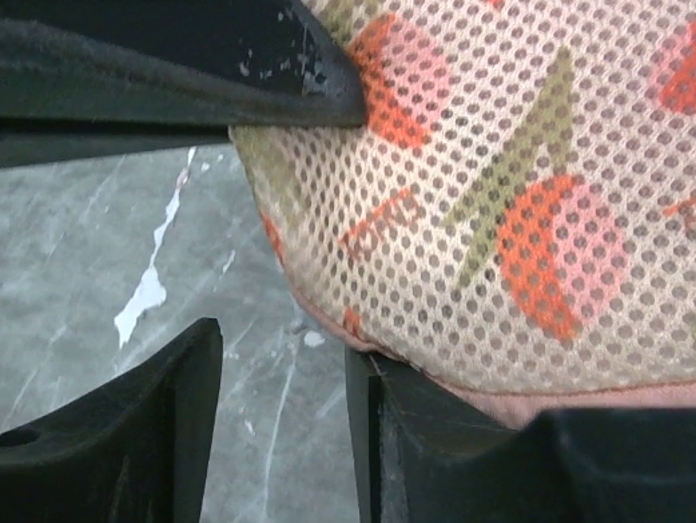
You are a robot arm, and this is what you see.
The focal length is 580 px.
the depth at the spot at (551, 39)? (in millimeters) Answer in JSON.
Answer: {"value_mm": 115}
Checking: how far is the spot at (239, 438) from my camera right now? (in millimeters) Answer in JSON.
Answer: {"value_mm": 245}
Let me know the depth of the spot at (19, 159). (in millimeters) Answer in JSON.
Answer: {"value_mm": 98}
